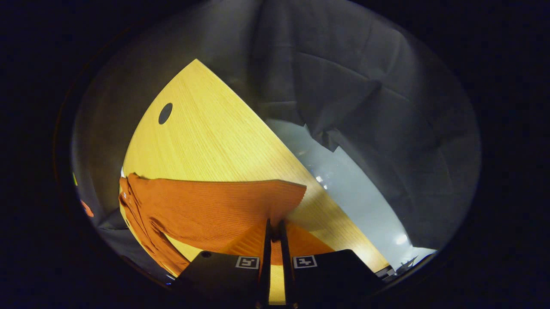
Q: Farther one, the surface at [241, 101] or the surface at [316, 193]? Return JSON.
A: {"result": "surface at [241, 101]"}
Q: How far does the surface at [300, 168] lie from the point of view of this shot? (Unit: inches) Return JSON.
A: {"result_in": 5.6}
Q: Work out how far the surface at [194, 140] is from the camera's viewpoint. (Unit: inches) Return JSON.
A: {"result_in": 7.2}
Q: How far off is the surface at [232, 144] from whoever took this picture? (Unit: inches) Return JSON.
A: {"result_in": 6.5}
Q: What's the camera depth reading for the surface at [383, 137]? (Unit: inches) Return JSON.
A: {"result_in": 14.4}
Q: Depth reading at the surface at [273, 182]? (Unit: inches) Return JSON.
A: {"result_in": 5.8}
